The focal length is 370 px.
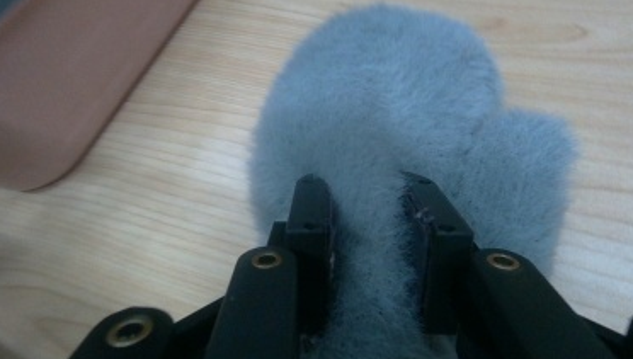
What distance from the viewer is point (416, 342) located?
0.085 m

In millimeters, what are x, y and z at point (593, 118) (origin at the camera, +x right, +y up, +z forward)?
(130, 29, 170)

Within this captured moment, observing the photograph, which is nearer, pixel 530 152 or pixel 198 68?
pixel 530 152

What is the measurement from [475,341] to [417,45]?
0.139m

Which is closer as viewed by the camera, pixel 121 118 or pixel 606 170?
pixel 606 170

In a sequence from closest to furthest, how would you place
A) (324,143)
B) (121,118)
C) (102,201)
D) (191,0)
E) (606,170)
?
(324,143), (606,170), (102,201), (121,118), (191,0)

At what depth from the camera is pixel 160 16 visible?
0.233 m

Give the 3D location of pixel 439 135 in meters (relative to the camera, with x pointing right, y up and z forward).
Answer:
(0.048, 0.017, 0.144)

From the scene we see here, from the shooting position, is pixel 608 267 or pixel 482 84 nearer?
pixel 608 267

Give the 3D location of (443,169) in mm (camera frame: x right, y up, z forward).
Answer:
(47, 4, 137)

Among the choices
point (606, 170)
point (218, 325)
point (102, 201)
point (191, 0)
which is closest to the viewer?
point (218, 325)

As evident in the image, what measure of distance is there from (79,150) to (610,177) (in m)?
0.260

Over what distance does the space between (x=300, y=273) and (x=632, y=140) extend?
17.1cm

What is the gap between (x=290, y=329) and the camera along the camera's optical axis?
0.052 metres

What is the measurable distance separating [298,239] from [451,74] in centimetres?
12.0

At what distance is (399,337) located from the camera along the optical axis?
8.6cm

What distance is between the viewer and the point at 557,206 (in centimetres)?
14.7

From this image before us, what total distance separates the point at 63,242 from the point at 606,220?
24.5 centimetres

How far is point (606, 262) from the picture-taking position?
0.454 feet

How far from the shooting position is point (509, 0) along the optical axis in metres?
0.217

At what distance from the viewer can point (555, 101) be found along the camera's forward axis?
17.8 centimetres

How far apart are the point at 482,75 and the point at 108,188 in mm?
192

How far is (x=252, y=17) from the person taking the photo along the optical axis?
246 mm
